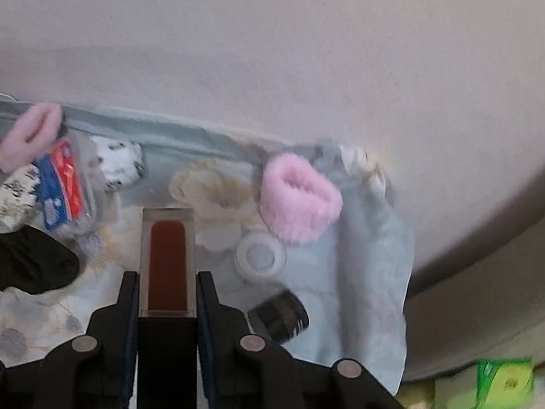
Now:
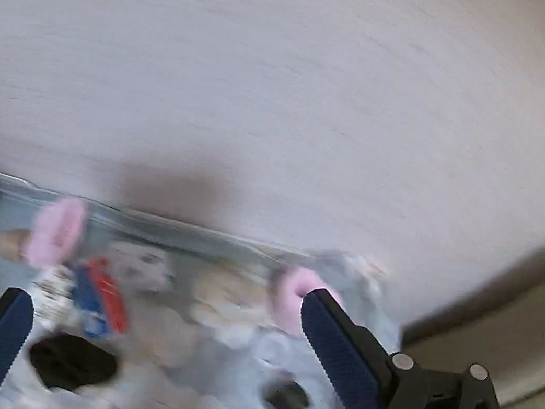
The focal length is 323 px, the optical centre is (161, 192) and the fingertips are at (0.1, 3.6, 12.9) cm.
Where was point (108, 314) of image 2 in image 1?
[68, 199]
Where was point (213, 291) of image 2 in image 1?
[192, 188]
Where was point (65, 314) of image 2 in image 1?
[29, 211]
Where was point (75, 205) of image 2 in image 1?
[51, 107]
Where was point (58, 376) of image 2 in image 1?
[12, 274]
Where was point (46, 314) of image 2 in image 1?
[9, 211]
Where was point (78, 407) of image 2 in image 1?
[32, 315]
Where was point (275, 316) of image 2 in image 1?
[262, 216]
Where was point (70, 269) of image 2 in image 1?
[38, 165]
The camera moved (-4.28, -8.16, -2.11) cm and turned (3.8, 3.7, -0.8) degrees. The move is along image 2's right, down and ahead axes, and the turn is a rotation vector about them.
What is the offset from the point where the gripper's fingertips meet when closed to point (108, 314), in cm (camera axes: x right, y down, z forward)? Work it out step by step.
Same point in image 1: (68, 199)
Lens distortion: too large to triangulate
Depth: about 26.7 cm
Right of the camera: about -4.7 cm
Down from the camera: about 10.7 cm
Offset = (right, down, depth) - fingertips = (-4.7, 10.7, 26.7) - (0.1, 3.6, 12.9) = (-4.8, 7.1, 13.8) cm
Would the fingertips close on that exact spot? no
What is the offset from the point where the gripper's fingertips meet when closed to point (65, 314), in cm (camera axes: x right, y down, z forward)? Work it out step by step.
Same point in image 1: (29, 211)
Lens distortion: too large to triangulate
Depth: about 26.8 cm
Right of the camera: about -8.7 cm
Down from the camera: about 10.9 cm
Offset = (right, down, depth) - fingertips = (-8.7, 10.9, 26.8) - (0.1, 3.6, 12.9) = (-8.8, 7.3, 13.9) cm
Would the fingertips close on that exact spot? no
